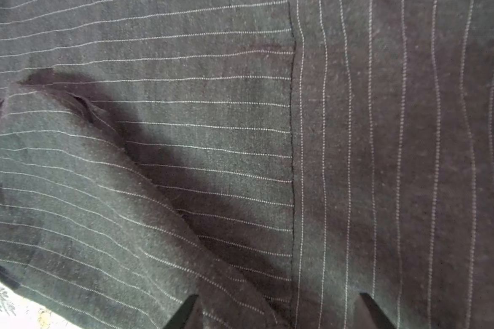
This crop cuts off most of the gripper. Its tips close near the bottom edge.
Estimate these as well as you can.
Operator: how far do the fingers have to go forward to get to the charcoal shirt at (185,79)
Robot: approximately 9.9 cm
Operator: sideways move needed to align with the charcoal shirt at (185,79)?
Robot: left by 5.0 cm
